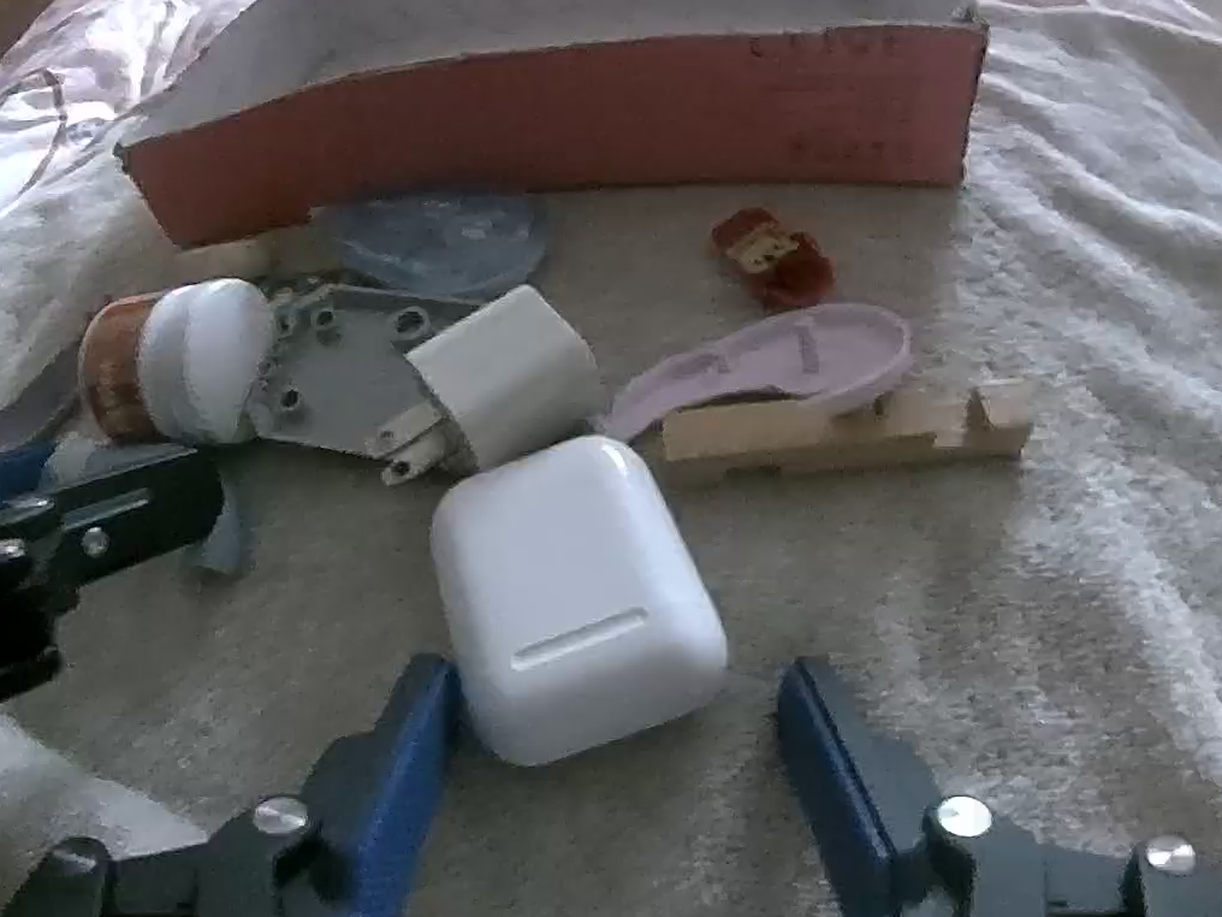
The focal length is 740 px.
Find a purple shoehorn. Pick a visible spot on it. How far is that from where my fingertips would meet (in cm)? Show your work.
Where the fingertips would meet: pixel (618, 686), depth ≈ 12.9 cm
Purple shoehorn: pixel (789, 366), depth ≈ 15.2 cm
Ahead = object depth - fingertip depth = 15.2 - 12.9 = 2.3 cm
Right of the fingertips ≈ 3.7 cm
Down from the fingertips ≈ -6.2 cm
Straight-line distance = √(ahead² + right² + down²) = √(2.3² + 3.7² + (-6.2)²) = 7.6 cm
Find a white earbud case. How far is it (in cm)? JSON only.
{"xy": [579, 595], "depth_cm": 11.5}
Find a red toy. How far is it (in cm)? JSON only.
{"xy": [771, 252], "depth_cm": 16.2}
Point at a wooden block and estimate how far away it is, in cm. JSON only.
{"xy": [849, 438], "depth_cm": 13.5}
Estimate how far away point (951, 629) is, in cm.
12.0
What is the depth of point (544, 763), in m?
0.12
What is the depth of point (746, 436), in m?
0.14
